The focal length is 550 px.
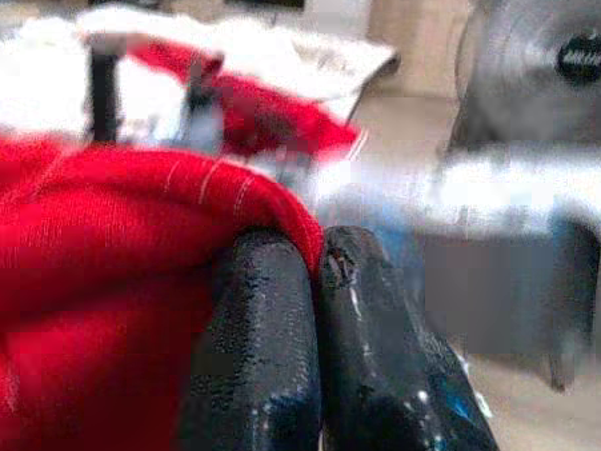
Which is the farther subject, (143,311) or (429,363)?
(143,311)

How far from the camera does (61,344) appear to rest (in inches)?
3.67

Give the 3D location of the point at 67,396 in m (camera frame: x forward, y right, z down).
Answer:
(0.095, -0.042, 0.031)

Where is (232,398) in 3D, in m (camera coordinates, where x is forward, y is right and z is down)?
(0.058, -0.007, 0.018)

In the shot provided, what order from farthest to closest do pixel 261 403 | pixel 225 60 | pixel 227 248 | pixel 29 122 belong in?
pixel 225 60
pixel 29 122
pixel 227 248
pixel 261 403

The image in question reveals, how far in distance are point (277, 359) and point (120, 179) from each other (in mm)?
49

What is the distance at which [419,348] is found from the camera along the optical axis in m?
0.066

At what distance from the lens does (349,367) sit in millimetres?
63

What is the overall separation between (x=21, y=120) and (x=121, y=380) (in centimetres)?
44.5

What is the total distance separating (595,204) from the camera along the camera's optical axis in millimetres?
147

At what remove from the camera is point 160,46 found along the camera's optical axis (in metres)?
0.740

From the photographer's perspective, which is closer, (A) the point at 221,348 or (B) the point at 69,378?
(A) the point at 221,348

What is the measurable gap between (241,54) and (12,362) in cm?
70.3

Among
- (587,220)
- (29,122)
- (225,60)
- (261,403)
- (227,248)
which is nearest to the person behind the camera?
(261,403)

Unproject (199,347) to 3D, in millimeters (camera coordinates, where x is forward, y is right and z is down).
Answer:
(67, -13, 15)

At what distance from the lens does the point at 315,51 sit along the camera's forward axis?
0.861 m

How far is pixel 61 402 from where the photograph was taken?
0.095 m

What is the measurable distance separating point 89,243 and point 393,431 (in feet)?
0.188

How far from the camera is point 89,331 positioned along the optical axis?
9.3cm

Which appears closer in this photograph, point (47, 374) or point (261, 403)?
point (261, 403)

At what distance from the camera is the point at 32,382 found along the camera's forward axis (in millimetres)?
93
